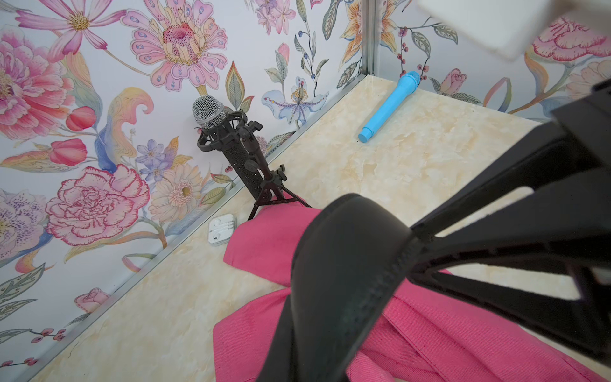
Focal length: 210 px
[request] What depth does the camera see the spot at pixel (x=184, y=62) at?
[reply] Looks like 14.5in.
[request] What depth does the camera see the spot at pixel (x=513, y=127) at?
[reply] Looks like 17.8in.
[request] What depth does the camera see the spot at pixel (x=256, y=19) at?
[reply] Looks like 16.4in.
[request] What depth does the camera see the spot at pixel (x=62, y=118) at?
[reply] Looks like 11.8in.
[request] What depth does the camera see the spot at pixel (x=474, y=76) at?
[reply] Looks like 20.8in.
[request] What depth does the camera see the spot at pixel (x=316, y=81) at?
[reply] Looks like 23.5in.
